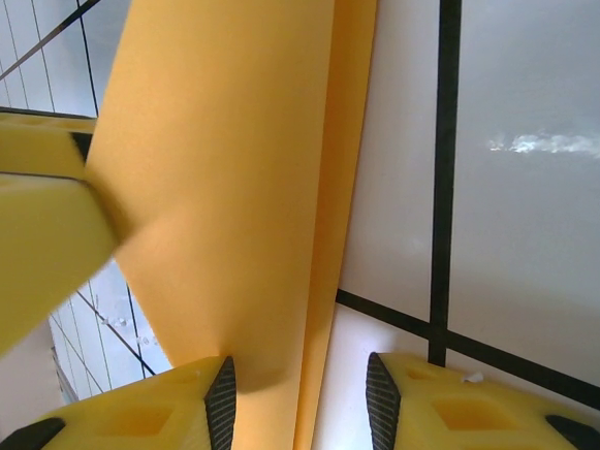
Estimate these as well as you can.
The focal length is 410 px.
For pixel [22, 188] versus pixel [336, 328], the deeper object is pixel [336, 328].
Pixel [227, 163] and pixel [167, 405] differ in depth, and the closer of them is pixel [167, 405].
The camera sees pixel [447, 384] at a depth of 7 cm.
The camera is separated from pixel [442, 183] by 7 cm.
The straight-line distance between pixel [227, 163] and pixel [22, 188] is 4 cm.
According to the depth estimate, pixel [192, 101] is 9 cm from the camera.
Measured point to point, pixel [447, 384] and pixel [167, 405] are 5 cm apart.
